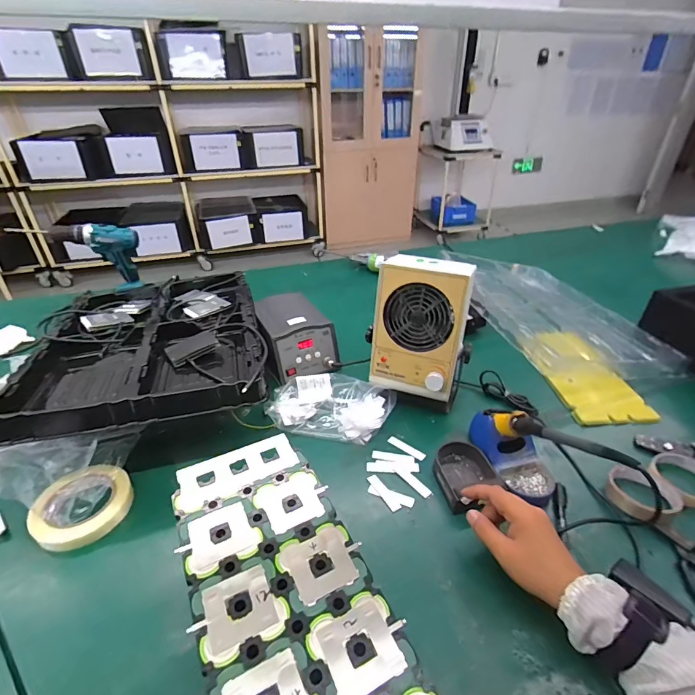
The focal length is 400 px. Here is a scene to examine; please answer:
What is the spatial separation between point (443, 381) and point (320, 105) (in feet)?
7.780

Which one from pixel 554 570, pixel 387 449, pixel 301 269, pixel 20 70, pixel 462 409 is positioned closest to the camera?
pixel 554 570

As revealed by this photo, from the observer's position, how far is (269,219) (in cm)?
266.0

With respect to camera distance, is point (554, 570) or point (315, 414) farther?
point (315, 414)

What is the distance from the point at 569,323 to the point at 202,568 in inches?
31.88

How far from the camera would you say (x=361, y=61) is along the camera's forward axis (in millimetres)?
2404

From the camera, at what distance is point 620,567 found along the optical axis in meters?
0.434

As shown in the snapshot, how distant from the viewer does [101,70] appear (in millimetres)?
2095

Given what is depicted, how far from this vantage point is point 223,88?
227.1 cm

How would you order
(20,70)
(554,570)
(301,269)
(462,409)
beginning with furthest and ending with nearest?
1. (20,70)
2. (301,269)
3. (462,409)
4. (554,570)

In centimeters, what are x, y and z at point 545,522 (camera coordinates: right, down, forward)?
(21.3, 18.9, 42.6)

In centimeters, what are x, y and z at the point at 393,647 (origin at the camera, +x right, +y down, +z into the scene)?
(3.3, 21.7, 28.6)

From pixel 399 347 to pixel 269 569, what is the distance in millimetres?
400

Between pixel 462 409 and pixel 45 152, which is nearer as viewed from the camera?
pixel 462 409

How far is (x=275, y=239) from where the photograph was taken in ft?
9.034

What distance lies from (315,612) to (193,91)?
8.909ft

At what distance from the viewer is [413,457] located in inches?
24.03

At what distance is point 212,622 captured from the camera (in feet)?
0.988

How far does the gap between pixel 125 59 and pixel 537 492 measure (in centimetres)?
270.9

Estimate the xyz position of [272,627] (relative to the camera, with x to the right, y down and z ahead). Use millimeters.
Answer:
(-57, 211, 298)

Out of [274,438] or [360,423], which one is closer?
[274,438]

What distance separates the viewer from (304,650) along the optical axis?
0.936 ft

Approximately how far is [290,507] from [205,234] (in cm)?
258.0
